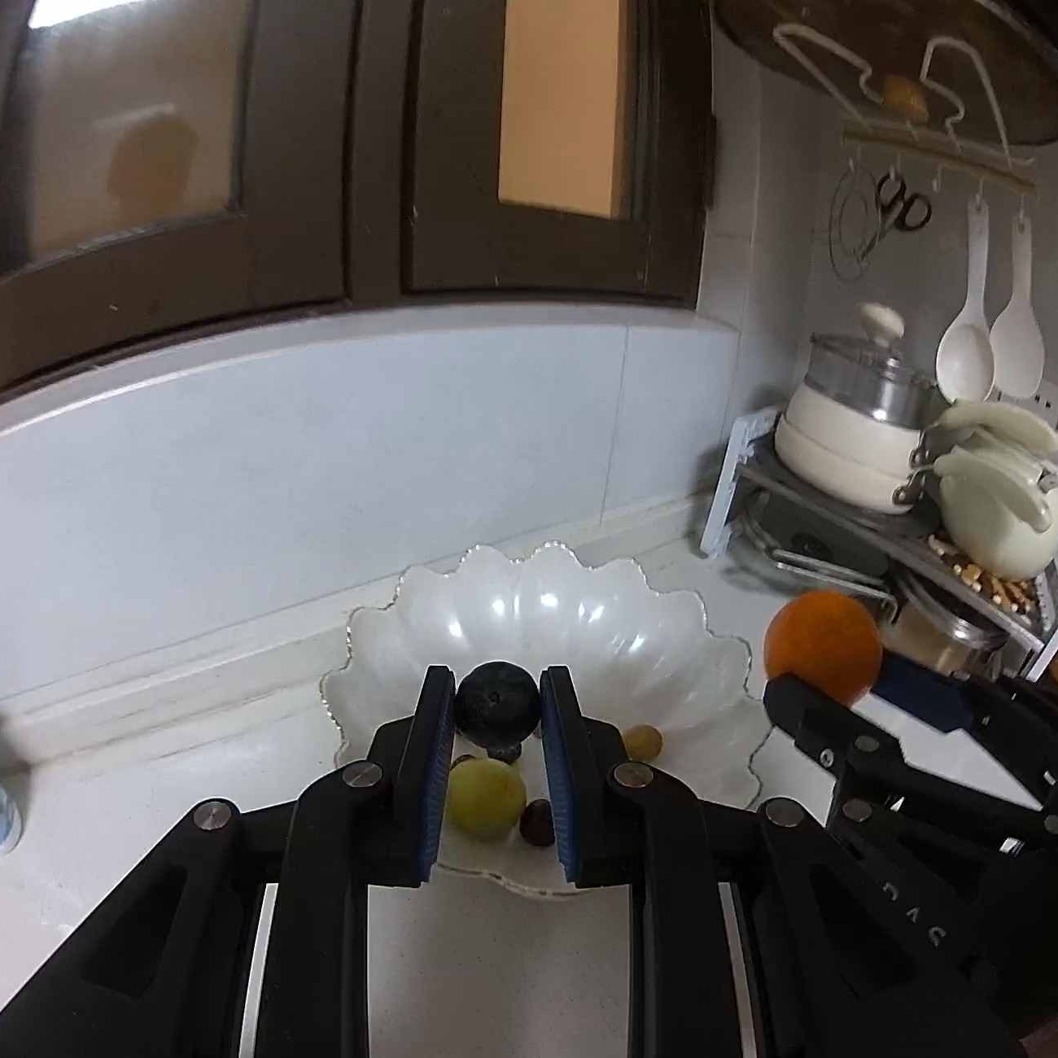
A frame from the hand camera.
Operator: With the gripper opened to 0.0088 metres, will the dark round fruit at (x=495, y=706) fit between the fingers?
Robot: No
